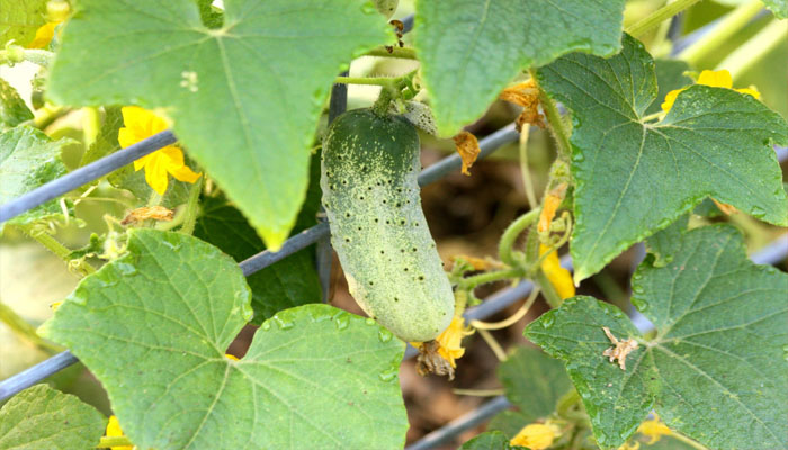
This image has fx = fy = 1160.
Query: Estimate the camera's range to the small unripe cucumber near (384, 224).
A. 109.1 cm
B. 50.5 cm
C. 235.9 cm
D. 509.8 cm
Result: B
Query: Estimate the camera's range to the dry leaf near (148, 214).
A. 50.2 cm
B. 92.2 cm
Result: A
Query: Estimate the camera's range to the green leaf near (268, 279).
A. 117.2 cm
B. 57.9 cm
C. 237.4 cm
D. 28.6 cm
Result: B
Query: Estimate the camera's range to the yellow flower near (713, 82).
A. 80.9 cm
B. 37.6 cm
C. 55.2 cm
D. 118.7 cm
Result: C
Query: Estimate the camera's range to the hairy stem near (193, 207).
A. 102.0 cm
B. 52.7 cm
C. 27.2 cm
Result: B
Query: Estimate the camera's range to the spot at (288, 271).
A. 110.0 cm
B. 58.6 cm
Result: B
